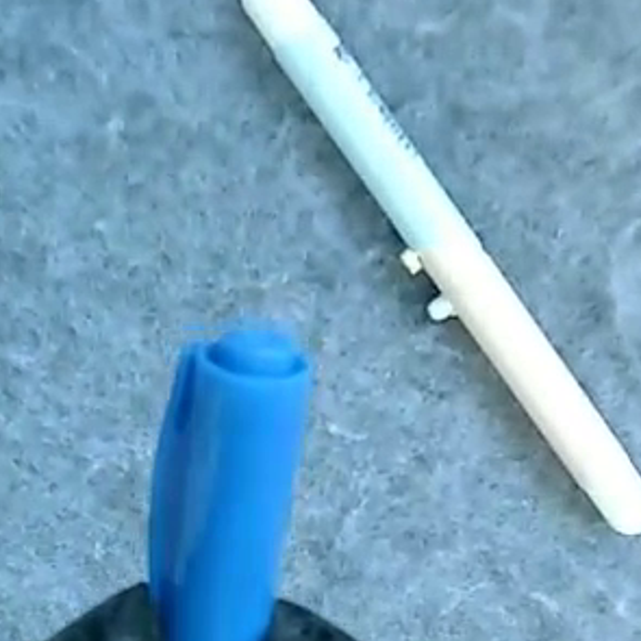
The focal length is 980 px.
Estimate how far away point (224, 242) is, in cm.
21.0
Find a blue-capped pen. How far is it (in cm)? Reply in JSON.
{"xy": [227, 500], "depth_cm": 10.4}
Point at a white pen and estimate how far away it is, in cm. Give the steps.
Position in the image: (444, 248)
Edge pixels: (414, 274), (472, 233)
Size in pixels = √((472 − 414)² + (274 − 233)²) = 71 px
Physical size ≈ 1.5 cm
Depth = focal length × physical size ÷ size in pixels = 980 × 1.5 ÷ 71 = 20.7 cm
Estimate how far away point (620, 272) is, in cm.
21.1
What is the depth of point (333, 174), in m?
0.207
